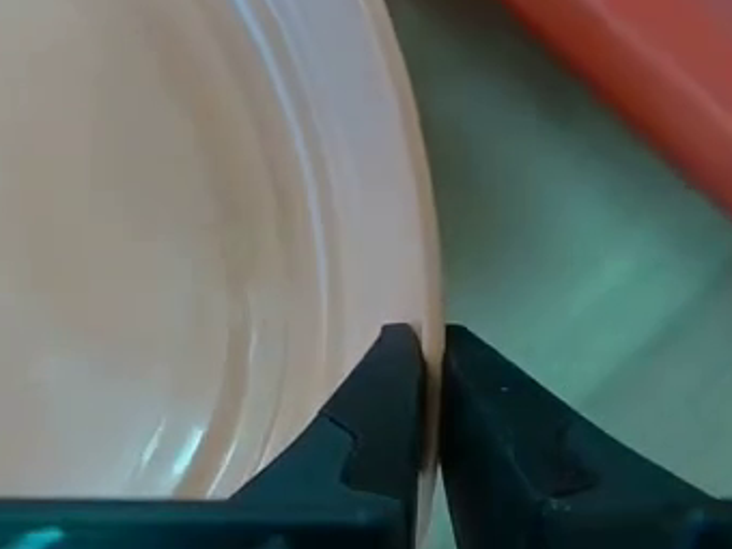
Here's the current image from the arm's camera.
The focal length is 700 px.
Camera-to-pixel (x=218, y=218) range, in inches? A rough figure will do. Say it as you would aloud. five inches
Camera-to-pixel (x=113, y=324) range, in inches? A rough figure will do. Say it as you would aloud. five inches
Pixel (x=147, y=296) is how far from the camera, in inches? A rough figure will do. Say it as you would aloud. five inches
